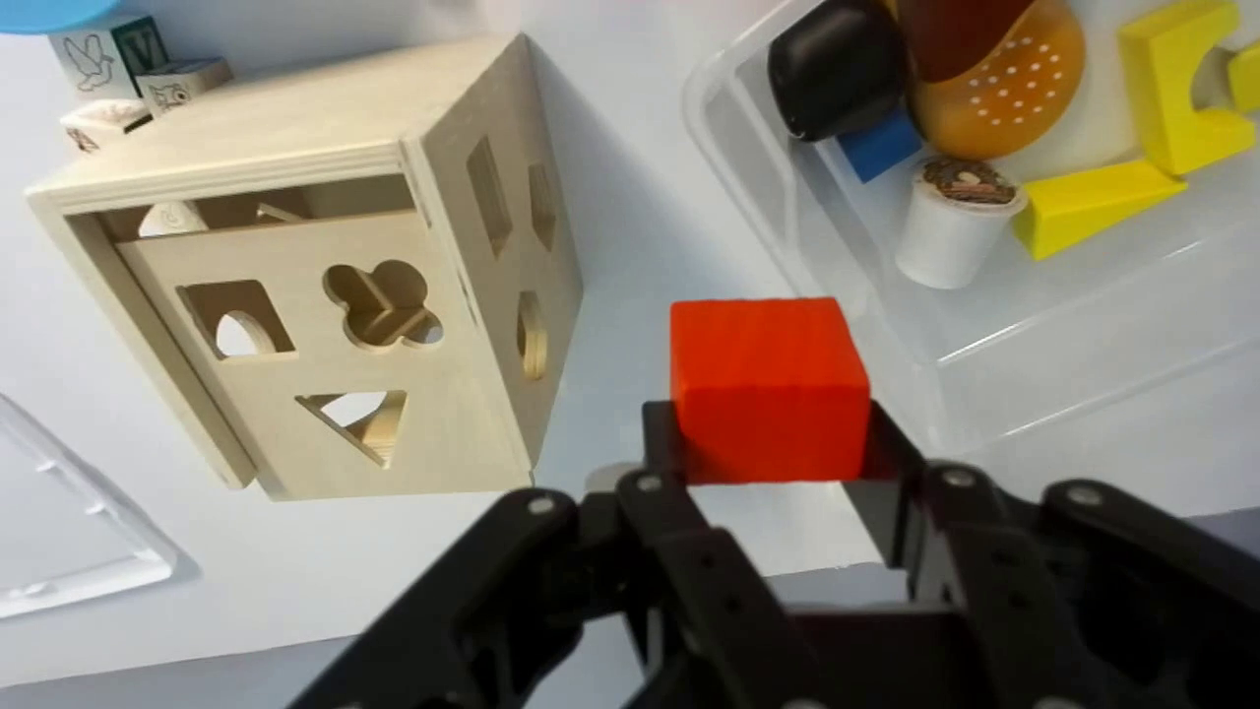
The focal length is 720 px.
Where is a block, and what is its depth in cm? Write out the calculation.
Position in the image: (768, 375)
Opposite edges: (671, 393), (868, 388)
Span in the image = √((868 - 671)² + (393 - 388)²) = 197 px
Actual span ≈ 4.0 cm
Depth = focal length · actual span / span in the image = 720 · 4.0 / 197 = 14.6 cm
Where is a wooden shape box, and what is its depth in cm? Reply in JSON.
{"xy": [360, 168], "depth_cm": 21.8}
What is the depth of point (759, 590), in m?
0.091
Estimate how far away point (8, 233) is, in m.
0.416
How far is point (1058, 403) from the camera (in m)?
0.427
